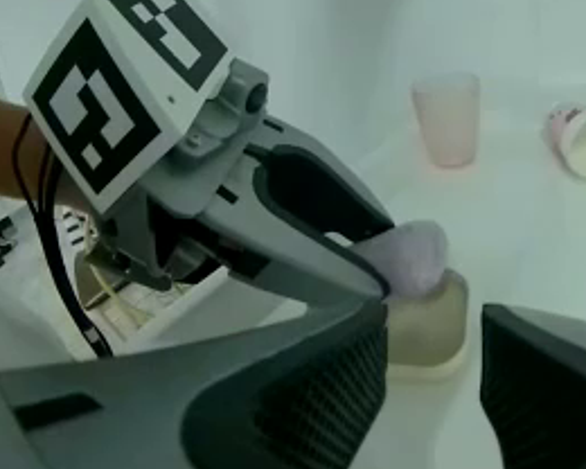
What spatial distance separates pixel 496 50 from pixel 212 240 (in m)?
0.439

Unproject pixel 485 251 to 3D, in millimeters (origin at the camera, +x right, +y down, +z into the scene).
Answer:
(151, 21, 251)

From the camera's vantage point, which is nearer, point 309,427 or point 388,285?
point 309,427

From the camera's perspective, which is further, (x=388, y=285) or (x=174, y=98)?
(x=388, y=285)

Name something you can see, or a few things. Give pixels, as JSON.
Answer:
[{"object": "small beige dish", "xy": [429, 323]}]

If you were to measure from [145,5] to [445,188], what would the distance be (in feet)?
0.992

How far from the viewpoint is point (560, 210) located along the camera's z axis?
0.249 m

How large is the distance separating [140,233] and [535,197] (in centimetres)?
31.2

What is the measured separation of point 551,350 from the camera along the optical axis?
6.3 centimetres

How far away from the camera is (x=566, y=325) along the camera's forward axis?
7.2cm

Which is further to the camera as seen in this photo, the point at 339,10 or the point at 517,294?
the point at 339,10

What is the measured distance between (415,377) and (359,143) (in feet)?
1.996

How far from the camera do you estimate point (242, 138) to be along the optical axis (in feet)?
0.606

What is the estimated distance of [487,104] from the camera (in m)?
0.393

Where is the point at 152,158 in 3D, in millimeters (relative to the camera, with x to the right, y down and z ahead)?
(-53, -25, 130)

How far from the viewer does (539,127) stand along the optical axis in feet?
1.094

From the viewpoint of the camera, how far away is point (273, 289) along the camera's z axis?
0.182 metres

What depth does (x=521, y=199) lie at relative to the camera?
27.5 centimetres
